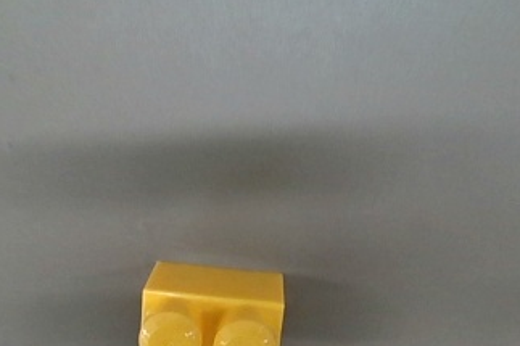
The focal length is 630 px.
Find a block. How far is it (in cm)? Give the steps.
Location: (203, 313)
Endpoints: (142, 313), (281, 327)
Span in the image = sqrt((281 - 142)^2 + (327 - 313)^2) = 140 px
True span: about 5.9 cm
Depth = focal length * true span / span in the image = 630 * 5.9 / 140 = 26.6 cm
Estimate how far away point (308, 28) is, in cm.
27.6
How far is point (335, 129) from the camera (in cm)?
28.5
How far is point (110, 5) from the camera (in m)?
0.278
